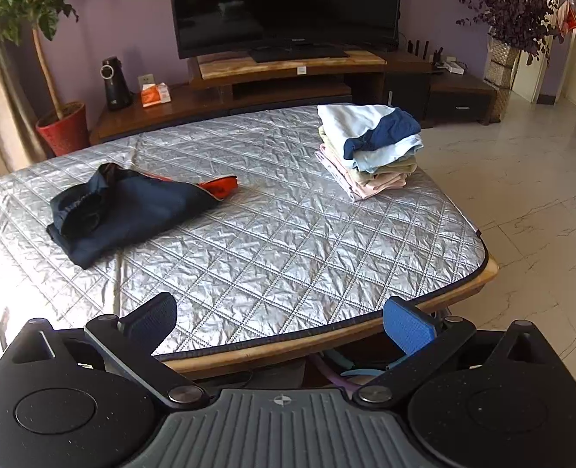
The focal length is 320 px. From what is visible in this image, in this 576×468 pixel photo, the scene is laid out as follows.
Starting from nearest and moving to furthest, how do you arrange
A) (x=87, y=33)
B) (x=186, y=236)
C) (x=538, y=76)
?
(x=186, y=236) < (x=87, y=33) < (x=538, y=76)

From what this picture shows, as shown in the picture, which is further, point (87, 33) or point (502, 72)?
point (502, 72)

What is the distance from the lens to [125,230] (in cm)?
51.9

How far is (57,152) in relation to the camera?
44.00 inches

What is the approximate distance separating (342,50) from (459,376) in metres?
1.60

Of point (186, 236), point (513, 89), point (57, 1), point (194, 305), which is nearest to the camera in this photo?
point (194, 305)

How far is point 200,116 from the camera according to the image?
1.23 m

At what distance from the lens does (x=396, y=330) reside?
11.9 cm

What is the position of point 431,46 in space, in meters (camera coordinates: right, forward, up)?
(0.927, 1.656, 1.193)

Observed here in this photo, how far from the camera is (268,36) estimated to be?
1.23 metres

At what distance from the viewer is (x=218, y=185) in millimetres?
582

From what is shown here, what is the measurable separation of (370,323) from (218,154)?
500 millimetres

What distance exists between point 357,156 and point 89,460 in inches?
21.33

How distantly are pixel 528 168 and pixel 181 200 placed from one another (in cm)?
180.8

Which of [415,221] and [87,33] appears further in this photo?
[87,33]

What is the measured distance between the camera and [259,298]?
454mm

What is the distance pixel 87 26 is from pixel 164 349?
1604 millimetres

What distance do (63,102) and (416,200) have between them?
175.0 cm

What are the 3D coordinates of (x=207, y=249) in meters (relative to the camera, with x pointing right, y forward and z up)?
(-0.132, 0.516, -0.026)

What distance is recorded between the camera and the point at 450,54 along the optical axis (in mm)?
1719

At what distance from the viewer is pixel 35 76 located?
111.5 cm

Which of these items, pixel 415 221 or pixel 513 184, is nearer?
pixel 415 221

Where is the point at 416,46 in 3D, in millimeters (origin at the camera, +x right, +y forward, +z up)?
(800, 1628, 1148)
